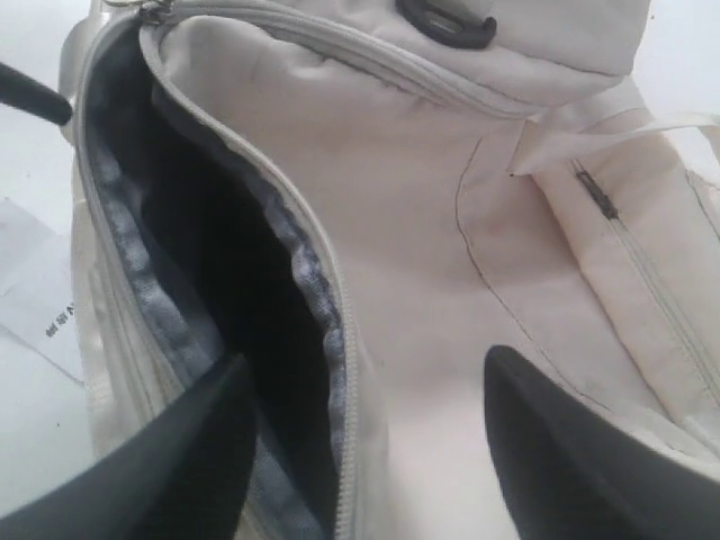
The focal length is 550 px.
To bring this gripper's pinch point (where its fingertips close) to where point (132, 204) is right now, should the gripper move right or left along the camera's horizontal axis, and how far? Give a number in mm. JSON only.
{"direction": "left", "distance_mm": 76}

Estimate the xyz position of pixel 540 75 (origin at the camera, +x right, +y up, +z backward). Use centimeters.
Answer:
(9.0, 8.6, -27.8)

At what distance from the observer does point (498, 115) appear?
0.28 m

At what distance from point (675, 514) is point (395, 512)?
0.24m

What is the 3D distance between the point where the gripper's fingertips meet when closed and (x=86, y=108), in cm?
14.0

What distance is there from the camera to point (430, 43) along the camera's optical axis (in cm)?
25.5

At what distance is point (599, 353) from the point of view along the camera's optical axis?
13.30 inches

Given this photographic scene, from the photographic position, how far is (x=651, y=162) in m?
0.38

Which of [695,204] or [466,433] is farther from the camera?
[695,204]

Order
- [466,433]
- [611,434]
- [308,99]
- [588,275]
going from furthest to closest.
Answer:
[588,275] → [466,433] → [308,99] → [611,434]

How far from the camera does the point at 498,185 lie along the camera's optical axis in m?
0.38

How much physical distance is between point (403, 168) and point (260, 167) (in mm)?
161

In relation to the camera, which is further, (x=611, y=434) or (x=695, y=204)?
(x=695, y=204)

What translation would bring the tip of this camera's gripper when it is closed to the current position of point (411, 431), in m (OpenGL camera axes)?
(0.026, -0.064, -0.176)

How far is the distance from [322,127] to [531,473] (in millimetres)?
211

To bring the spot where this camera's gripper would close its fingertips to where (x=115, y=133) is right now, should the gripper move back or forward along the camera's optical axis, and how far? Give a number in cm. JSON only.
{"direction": "forward", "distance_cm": 7.8}

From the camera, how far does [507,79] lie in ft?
0.89

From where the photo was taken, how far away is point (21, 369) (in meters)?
0.31

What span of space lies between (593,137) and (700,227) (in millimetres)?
95

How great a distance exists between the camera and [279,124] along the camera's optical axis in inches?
10.42

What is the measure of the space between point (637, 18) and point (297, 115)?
0.18 metres

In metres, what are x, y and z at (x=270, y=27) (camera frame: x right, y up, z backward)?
(-0.036, 0.092, -0.232)

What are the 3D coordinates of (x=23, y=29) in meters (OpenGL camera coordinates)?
(-0.225, 0.147, -0.376)

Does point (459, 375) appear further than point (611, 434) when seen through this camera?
Yes

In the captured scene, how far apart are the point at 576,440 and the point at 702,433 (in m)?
0.30

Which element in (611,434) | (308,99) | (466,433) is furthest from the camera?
(466,433)

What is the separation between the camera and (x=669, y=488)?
0.218 ft
